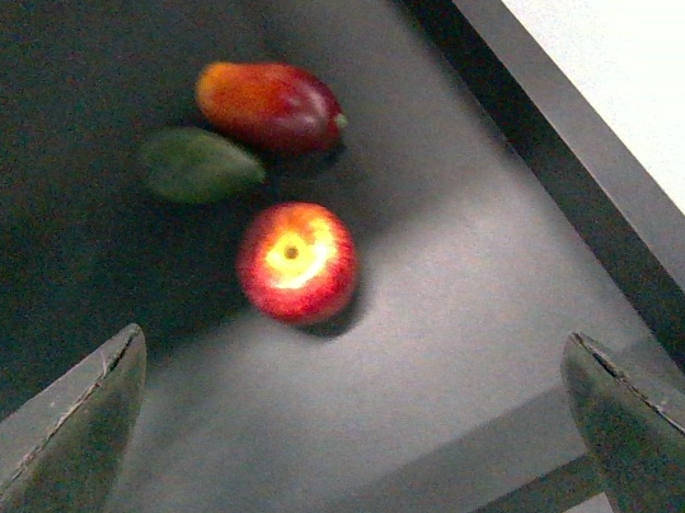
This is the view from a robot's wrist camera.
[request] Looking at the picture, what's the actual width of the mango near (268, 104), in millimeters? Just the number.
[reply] 66
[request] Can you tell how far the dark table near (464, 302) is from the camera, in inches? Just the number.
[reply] 13.1
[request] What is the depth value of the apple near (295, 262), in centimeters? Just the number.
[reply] 30.9
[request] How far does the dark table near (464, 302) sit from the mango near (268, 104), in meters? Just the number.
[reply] 0.189
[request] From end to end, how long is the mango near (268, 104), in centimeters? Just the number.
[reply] 10.8
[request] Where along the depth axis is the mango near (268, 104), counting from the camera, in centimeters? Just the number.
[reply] 35.1
